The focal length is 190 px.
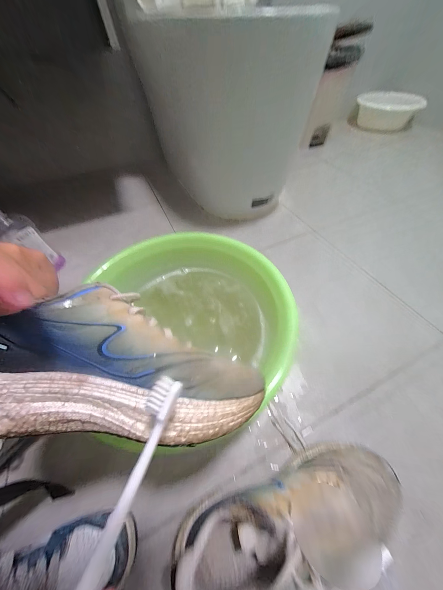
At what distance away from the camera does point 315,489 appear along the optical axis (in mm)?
228

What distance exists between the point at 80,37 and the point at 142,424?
824 mm

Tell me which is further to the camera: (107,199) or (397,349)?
(107,199)

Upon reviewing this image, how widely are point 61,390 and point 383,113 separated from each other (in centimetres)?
163.2

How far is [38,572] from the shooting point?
196 millimetres

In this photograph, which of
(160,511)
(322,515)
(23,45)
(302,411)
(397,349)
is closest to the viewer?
(322,515)

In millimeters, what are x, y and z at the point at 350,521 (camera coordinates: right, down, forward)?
(139, 243, 207)

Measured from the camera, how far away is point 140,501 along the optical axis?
0.267m

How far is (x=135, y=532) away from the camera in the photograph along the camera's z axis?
24.6 cm

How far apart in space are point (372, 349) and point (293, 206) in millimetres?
517

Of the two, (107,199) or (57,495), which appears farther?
(107,199)

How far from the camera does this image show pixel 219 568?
8.38 inches

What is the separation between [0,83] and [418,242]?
54.25 inches

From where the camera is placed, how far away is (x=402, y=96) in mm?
1004

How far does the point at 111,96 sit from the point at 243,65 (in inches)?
18.43

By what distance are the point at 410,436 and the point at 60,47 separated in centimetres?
111.5

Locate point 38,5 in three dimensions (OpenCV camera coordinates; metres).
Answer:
(-0.393, -0.622, 0.413)

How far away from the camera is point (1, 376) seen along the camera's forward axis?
0.418 ft

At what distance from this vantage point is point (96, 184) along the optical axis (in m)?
0.867

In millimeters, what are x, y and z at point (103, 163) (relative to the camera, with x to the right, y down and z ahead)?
(-535, -597, 874)

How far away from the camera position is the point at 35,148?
735 mm

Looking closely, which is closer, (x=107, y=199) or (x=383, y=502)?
(x=383, y=502)

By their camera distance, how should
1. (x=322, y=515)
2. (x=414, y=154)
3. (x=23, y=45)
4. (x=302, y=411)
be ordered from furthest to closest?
(x=414, y=154) → (x=23, y=45) → (x=302, y=411) → (x=322, y=515)
